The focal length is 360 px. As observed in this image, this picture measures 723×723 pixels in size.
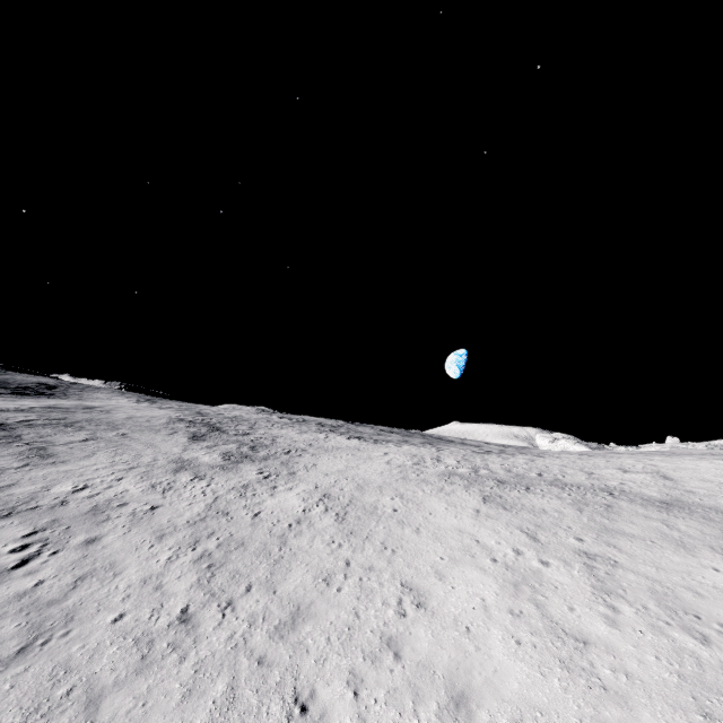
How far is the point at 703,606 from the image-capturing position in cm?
850

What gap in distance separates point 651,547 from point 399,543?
7937 mm

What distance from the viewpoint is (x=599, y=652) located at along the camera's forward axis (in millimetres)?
7453

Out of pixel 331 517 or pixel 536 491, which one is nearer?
pixel 331 517

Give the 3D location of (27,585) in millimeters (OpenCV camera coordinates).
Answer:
(-9415, 6324, 10195)

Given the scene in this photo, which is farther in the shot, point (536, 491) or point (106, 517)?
point (536, 491)

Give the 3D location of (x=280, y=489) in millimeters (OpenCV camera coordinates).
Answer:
(-4291, 6811, 19203)

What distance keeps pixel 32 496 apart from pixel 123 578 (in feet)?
32.2

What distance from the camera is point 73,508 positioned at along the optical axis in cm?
1540

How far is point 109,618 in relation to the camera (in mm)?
9031

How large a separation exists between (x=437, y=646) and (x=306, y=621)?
3.15 m

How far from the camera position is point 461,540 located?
1285 cm

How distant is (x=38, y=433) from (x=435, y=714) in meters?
35.0

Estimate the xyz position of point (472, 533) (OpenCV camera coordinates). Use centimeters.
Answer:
(411, 637, 1336)

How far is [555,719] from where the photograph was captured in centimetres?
612

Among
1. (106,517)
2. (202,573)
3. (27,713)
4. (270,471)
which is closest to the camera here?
(27,713)

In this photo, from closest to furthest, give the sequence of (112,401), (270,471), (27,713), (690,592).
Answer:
(27,713) < (690,592) < (270,471) < (112,401)

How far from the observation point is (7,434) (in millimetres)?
27125

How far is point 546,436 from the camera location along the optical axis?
6900cm

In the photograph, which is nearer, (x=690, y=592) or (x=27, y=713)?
(x=27, y=713)

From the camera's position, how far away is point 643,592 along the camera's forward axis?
9.18 meters

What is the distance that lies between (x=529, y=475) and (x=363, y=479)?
995cm

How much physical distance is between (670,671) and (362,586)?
6783mm
